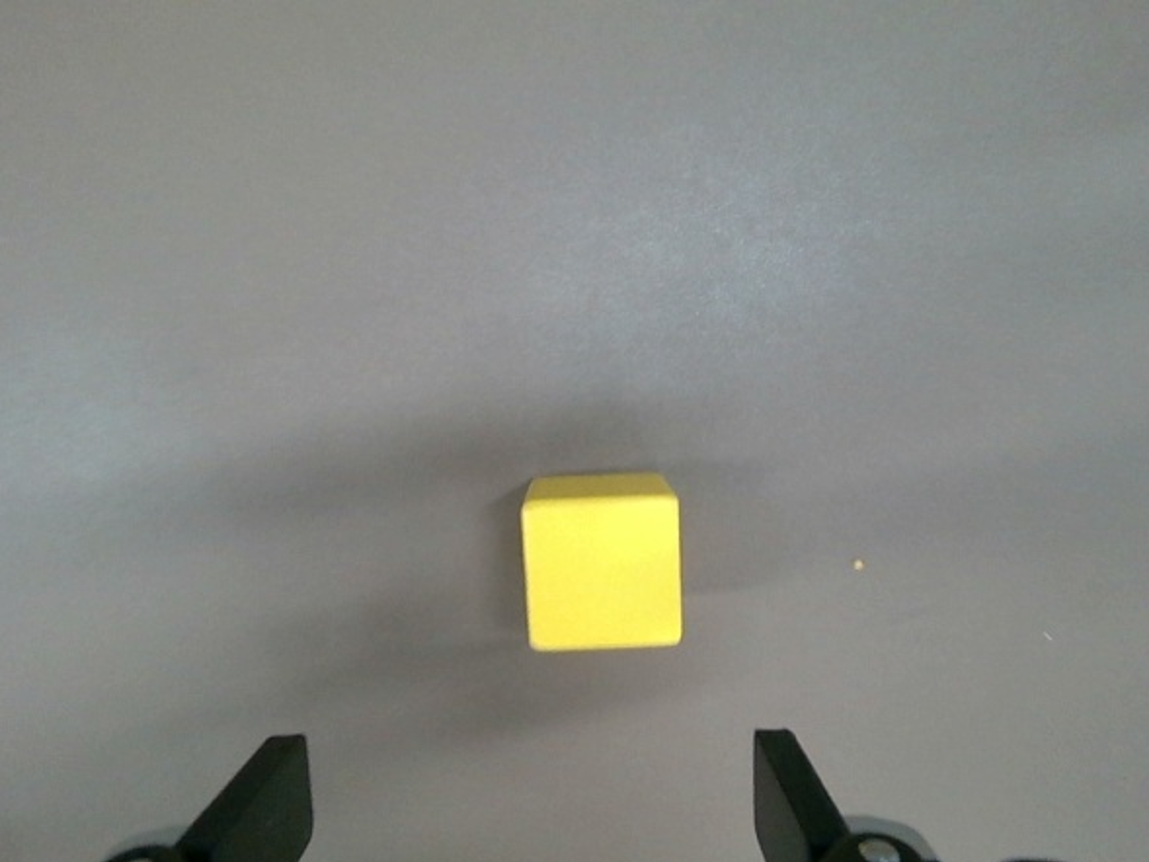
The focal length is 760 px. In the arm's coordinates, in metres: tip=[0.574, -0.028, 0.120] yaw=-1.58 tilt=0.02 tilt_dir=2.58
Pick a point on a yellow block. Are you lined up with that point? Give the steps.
Yellow block: pixel (599, 562)
Going straight down, the gripper lands at: (550, 617)
Offset right in the image ≈ 0.017 m
Offset up in the image ≈ 0.019 m
Image right, in the arm's axes = (cos(yaw), sin(yaw)) = (cos(-1.58), sin(-1.58)) = (-0.009, -1.000)
Image up, in the arm's axes = (-sin(yaw), cos(yaw)) = (1.000, -0.009)
Move = offset right × image right + offset up × image up = 0.017 × (-0.009, -1.000) + 0.019 × (1.000, -0.009) = (0.019, -0.017) m
New position = tip + move = (0.574, -0.028) + (0.019, -0.017) = (0.593, -0.045) m
Length of the move = √(0.019² + (-0.017)²) = 0.025 m
Lined up (within 0.02 m)? 0.025 ≥ 0.02, so no
